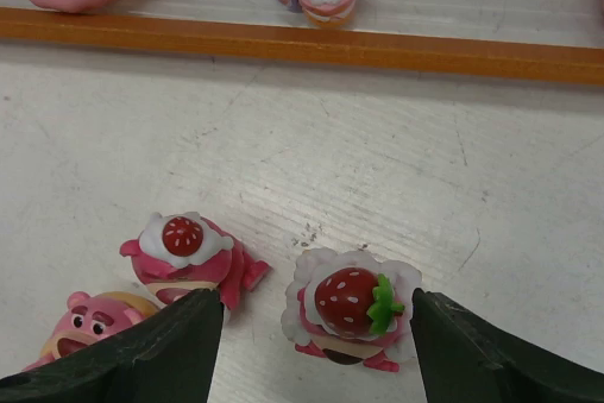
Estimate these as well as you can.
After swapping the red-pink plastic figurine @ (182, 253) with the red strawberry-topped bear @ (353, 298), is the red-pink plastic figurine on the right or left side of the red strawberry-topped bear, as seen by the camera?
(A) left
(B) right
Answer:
(B) right
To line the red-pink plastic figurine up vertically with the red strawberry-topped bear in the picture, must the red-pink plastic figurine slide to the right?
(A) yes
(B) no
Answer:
(A) yes
